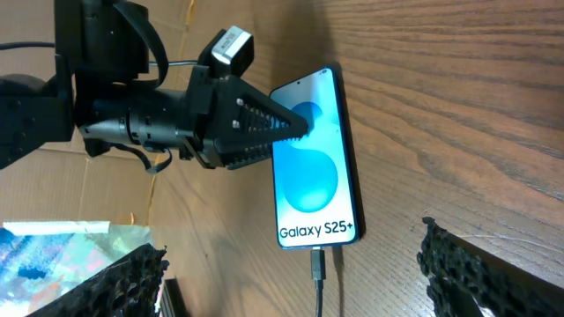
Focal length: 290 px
Query: remaining gripper advance to the phone at pixel (x=314, y=197) in inches? Just the number.
Result: 5.3
Query: My fingers vs the phone at pixel (x=314, y=197): how far apart, left to right in inches? Just the number. Positive means left.
Result: -1.1
